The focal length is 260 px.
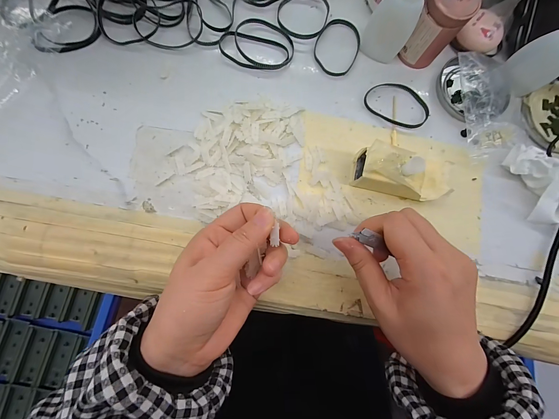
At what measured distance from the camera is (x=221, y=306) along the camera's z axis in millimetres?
162

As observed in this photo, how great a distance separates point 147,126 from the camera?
25.7cm

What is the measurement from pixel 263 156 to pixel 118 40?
194 mm

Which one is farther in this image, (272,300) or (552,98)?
(552,98)

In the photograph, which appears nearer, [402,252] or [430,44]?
[402,252]

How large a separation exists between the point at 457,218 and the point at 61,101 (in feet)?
1.36

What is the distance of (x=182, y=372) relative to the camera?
6.85 inches

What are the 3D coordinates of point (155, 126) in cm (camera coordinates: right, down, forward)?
(-12.4, -8.3, 25.7)

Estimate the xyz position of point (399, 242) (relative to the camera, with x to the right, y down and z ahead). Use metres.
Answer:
(0.081, 0.022, 0.173)

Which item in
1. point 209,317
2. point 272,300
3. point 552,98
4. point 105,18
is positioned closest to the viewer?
point 209,317

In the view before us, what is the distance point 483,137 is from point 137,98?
14.26 inches

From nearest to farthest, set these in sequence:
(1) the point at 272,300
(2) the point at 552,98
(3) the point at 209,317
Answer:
(3) the point at 209,317 → (1) the point at 272,300 → (2) the point at 552,98

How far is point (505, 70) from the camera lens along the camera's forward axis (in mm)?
284

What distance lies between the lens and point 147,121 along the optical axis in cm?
25.7

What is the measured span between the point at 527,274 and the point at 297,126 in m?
0.28

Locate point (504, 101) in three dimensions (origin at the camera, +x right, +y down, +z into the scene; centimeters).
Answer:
(24.6, -11.8, 28.2)

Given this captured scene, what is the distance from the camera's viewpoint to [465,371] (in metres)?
0.17

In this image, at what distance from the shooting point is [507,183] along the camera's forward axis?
0.28m

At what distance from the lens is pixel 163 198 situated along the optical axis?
0.25m

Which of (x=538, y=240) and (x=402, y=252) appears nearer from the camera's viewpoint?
(x=402, y=252)

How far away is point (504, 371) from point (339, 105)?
0.868ft

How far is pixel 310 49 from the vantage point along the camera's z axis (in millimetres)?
281

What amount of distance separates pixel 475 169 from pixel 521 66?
121mm
